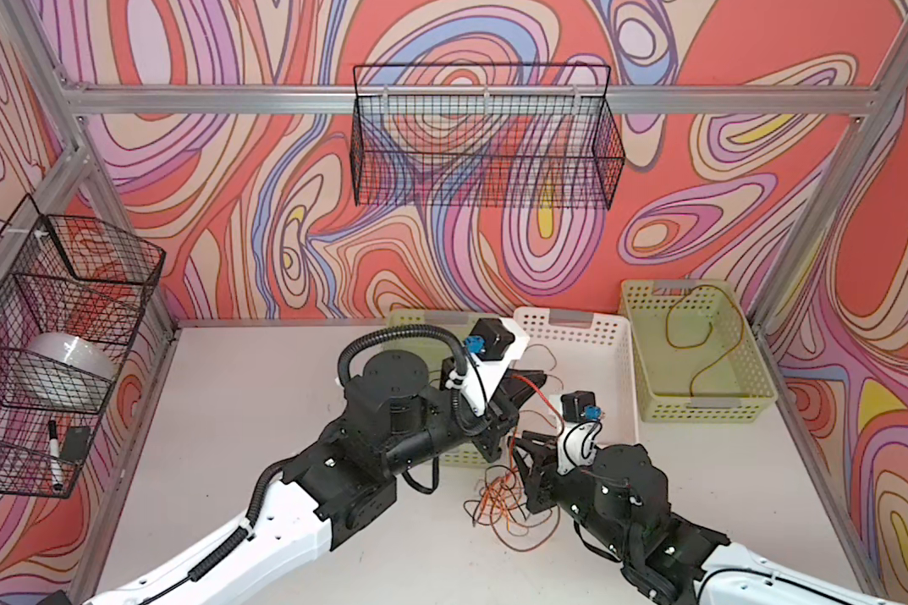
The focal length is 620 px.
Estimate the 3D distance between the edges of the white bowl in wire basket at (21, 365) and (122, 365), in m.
0.102
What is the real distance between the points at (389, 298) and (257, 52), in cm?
49.0
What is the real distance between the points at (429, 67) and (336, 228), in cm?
32.4
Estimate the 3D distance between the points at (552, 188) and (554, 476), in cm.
57.1
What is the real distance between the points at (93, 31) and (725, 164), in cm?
99.1
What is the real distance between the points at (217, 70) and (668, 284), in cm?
88.6
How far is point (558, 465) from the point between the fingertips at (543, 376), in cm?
10.8
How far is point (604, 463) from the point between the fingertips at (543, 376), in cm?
11.3
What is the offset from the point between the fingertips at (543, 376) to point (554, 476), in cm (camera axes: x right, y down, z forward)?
1.9, 11.4, 4.0
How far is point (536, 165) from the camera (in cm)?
104.7
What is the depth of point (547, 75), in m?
0.933
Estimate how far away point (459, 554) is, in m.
0.920
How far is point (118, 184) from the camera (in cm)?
103.4
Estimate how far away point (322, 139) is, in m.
0.998
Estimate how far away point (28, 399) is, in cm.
75.7
